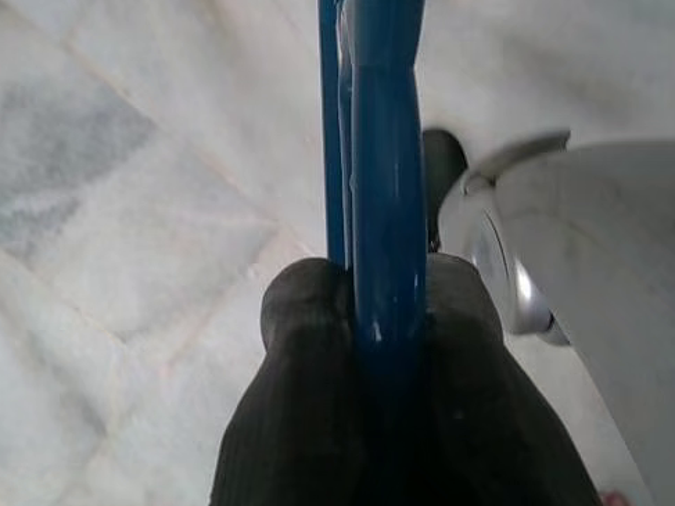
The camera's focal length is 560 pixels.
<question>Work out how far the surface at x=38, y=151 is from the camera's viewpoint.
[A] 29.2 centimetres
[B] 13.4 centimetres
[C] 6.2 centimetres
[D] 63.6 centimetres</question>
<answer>D</answer>
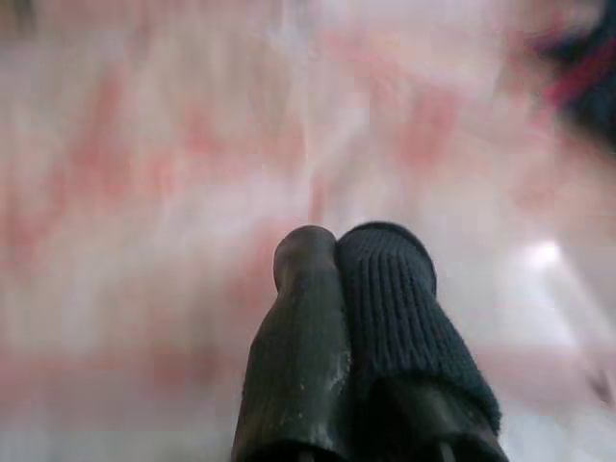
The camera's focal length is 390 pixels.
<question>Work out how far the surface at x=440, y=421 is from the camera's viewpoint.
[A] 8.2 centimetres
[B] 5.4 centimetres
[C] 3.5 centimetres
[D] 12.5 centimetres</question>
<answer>A</answer>
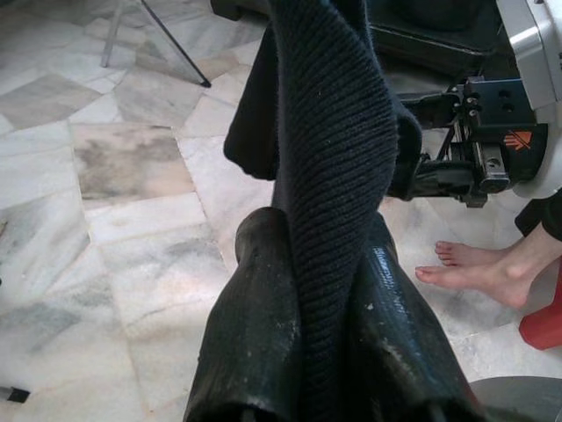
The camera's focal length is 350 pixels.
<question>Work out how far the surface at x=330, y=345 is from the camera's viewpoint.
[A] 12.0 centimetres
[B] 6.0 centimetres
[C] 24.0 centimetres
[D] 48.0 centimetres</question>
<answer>B</answer>
